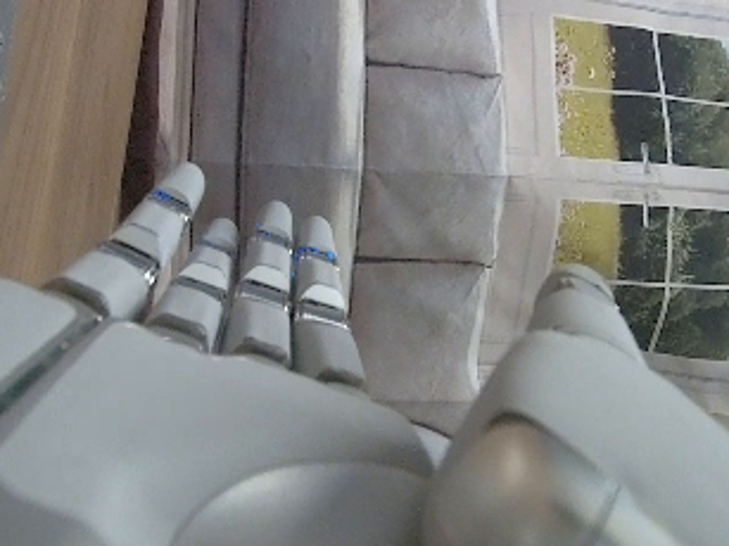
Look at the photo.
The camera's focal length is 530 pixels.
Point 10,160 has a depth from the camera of 28.3 cm.
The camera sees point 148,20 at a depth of 51.1 cm.
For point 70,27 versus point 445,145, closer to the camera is point 70,27.
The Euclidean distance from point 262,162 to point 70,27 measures 21.1 cm.
